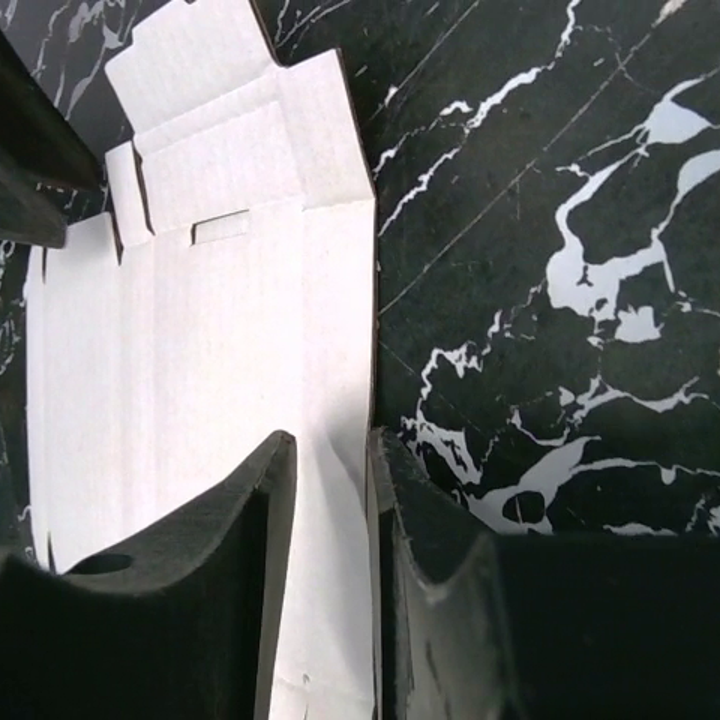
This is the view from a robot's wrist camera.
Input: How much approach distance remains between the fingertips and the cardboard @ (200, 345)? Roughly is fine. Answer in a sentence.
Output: Looking down the gripper's axis, the fingertips are behind the cardboard @ (200, 345) by 5 cm.
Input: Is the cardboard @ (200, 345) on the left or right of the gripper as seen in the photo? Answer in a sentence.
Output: Relative to my fingers, the cardboard @ (200, 345) is on my left.
